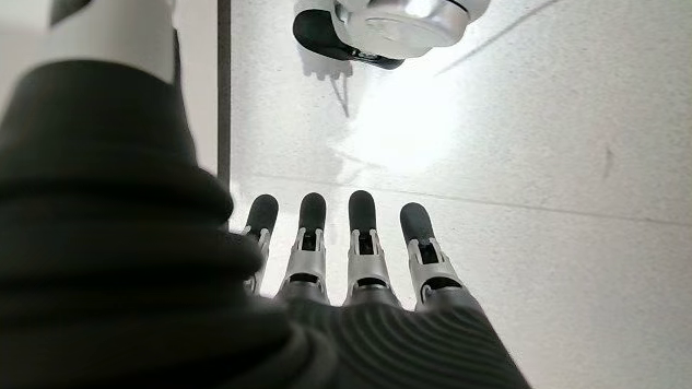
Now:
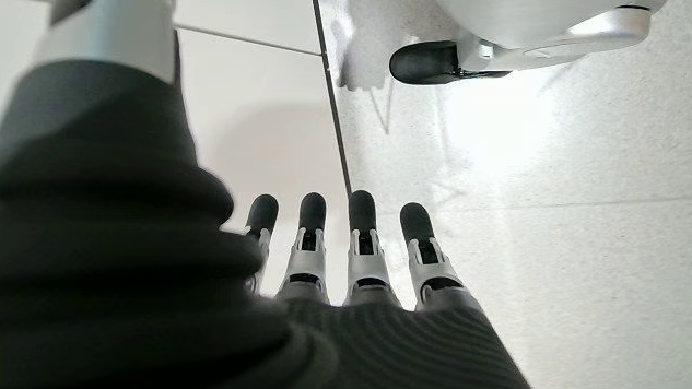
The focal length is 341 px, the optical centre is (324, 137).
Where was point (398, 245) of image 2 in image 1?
hidden
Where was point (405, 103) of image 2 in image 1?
[300, 69]
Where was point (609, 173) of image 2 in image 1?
[455, 172]
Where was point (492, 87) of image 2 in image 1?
[381, 74]
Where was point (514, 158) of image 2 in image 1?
[384, 144]
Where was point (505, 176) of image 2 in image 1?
[374, 159]
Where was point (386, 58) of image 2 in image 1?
[290, 17]
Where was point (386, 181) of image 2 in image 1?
[267, 144]
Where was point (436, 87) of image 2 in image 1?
[333, 62]
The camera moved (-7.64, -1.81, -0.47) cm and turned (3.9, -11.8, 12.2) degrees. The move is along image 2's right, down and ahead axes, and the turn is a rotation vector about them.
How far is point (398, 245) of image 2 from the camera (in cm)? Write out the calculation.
Same point in image 1: hidden, so can't triangulate
Depth ~ 60.6 cm
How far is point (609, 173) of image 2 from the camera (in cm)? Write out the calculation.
Same point in image 1: (455, 172)
Lens distortion: too large to triangulate
Depth ~ 52.3 cm
